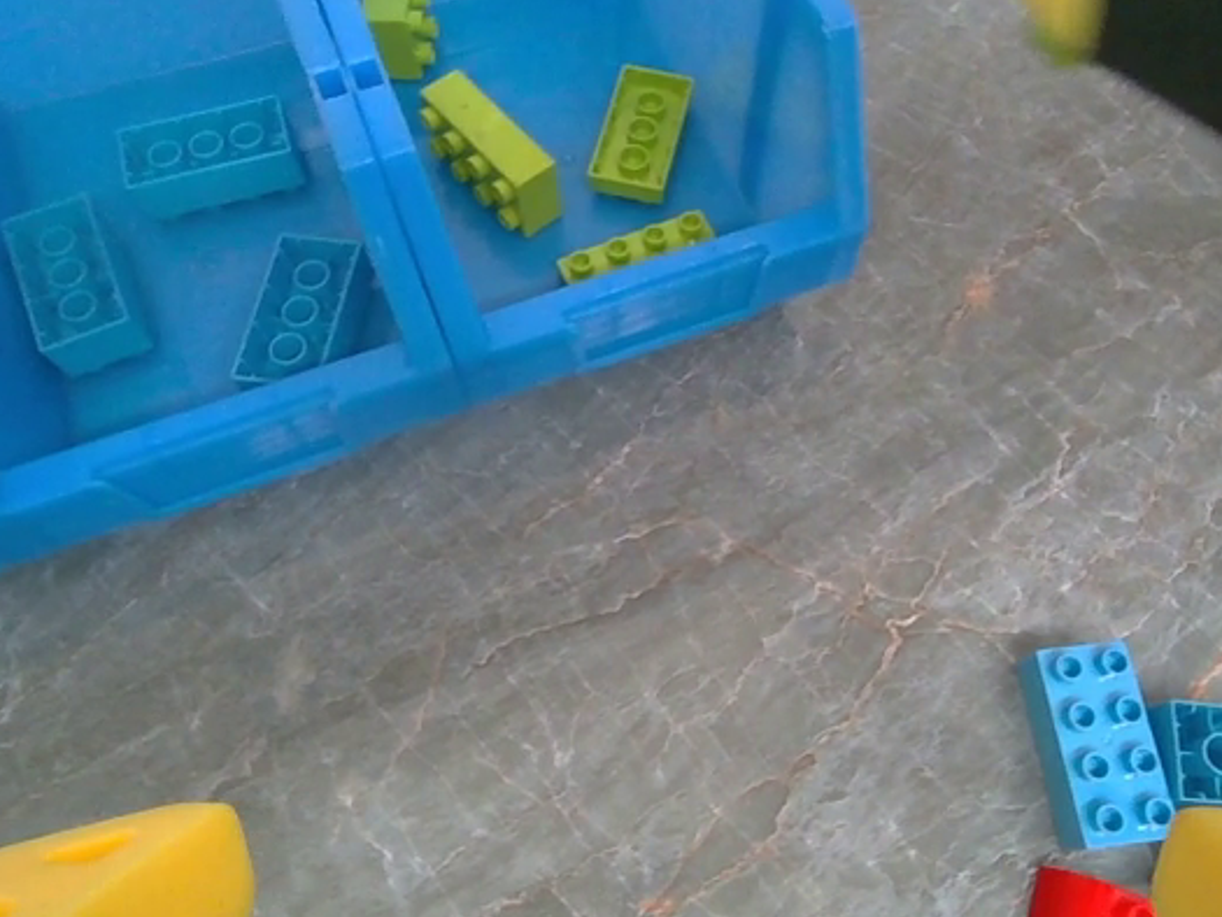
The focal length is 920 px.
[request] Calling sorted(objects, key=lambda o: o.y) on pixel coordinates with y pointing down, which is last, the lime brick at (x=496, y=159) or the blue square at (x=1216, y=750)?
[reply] the blue square
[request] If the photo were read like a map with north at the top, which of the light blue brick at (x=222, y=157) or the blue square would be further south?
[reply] the blue square
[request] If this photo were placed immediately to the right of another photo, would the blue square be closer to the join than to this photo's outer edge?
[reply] no
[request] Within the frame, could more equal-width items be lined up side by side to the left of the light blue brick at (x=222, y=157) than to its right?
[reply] no
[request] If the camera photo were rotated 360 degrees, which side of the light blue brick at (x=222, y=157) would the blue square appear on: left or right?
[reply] right
